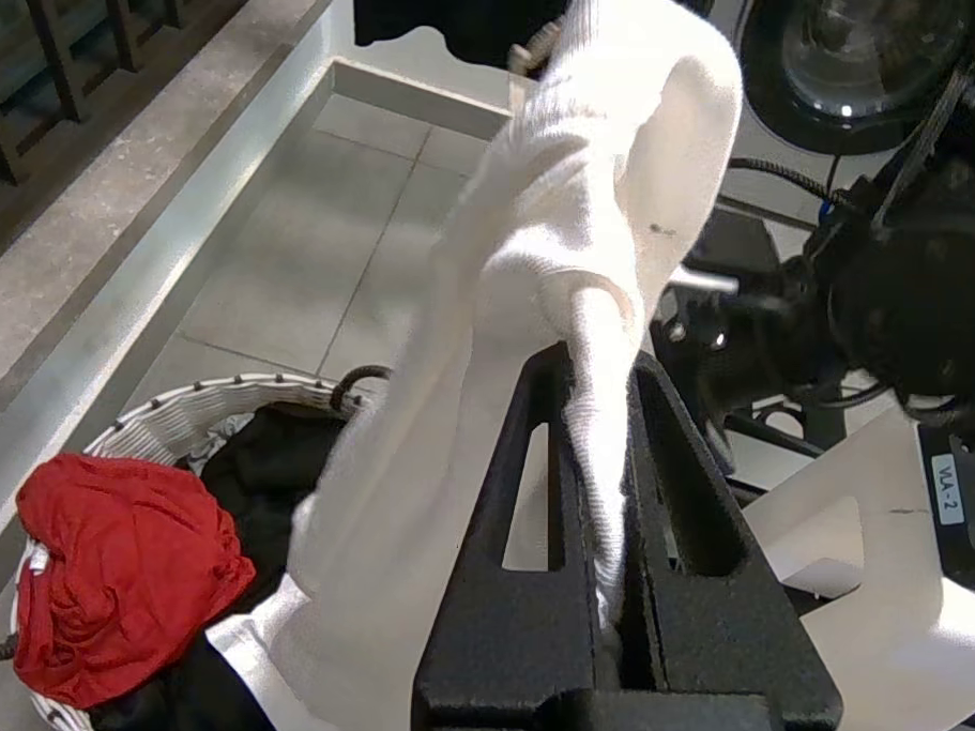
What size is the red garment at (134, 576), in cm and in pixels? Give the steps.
Physical size ≈ 18.7 cm
Endpoints: (132, 688), (137, 460)
Size in pixels = √((137 − 132)² + (688 − 460)²) = 228 px
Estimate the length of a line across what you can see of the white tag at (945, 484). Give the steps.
Physical size ≈ 3.7 cm
Endpoints: (941, 455), (952, 524)
Size in pixels = √((952 − 941)² + (524 − 455)²) = 70 px
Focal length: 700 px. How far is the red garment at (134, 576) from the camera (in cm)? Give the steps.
Distance from the camera = focal length × physical size ÷ size in pixels = 700 × 18.7 ÷ 228 = 57.4 cm
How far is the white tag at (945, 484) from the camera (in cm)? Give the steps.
Distance from the camera = focal length × physical size ÷ size in pixels = 700 × 3.7 ÷ 70 = 37.0 cm
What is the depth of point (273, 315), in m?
1.18
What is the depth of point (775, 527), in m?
0.49
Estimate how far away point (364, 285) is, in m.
1.26
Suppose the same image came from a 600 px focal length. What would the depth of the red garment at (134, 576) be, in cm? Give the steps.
Distance from the camera = focal length × physical size ÷ size in pixels = 600 × 18.7 ÷ 228 = 49.2 cm
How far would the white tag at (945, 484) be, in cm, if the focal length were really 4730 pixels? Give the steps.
Distance from the camera = focal length × physical size ÷ size in pixels = 4730 × 3.7 ÷ 70 = 250.0 cm
